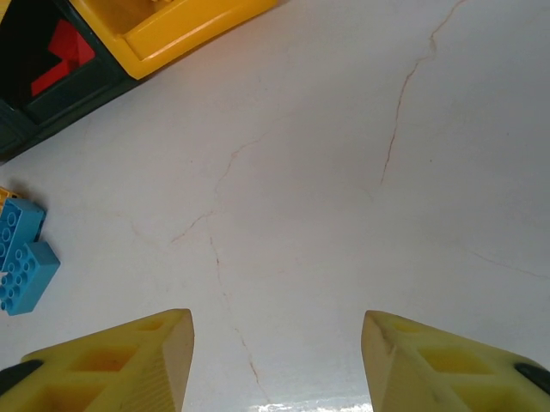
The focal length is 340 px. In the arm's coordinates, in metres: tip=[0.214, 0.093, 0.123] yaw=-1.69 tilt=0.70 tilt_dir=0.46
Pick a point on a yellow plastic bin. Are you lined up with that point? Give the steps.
Yellow plastic bin: at (146, 33)
Going straight down, the gripper lands at: (359, 281)
Error right in the picture ≈ -0.128 m
Error up in the picture ≈ 0.162 m
Picture right, in the arm's axes = (cos(yaw), sin(yaw)) = (cos(-1.69), sin(-1.69)) = (-0.119, -0.993)
Picture up, in the arm's axes = (-sin(yaw), cos(yaw)) = (0.993, -0.119)
Move = error right * picture right + error up * picture up = -0.128 * (-0.119, -0.993) + 0.162 * (0.993, -0.119) = (0.176, 0.108) m
Target = tip + move = (0.214, 0.093) + (0.176, 0.108) = (0.390, 0.201) m
Distance to move = sqrt(0.176^2 + 0.108^2) = 0.206 m
Lined up (within 0.02 m)? 0.206 >= 0.02, so no
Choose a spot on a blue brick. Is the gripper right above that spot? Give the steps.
Blue brick: at (31, 270)
Going straight down, the gripper lands at: (359, 281)
Error right in the picture ≈ -0.285 m
Error up in the picture ≈ -0.004 m
Picture right, in the arm's axes = (cos(yaw), sin(yaw)) = (cos(-1.69), sin(-1.69)) = (-0.119, -0.993)
Picture up, in the arm's axes = (-sin(yaw), cos(yaw)) = (0.993, -0.119)
Move = error right * picture right + error up * picture up = -0.285 * (-0.119, -0.993) + (-0.004) * (0.993, -0.119) = (0.030, 0.283) m
Target = tip + move = (0.214, 0.093) + (0.030, 0.283) = (0.244, 0.376) m
Distance to move = sqrt(0.030^2 + 0.283^2) = 0.285 m
Lined up (within 0.02 m)? 0.285 >= 0.02, so no
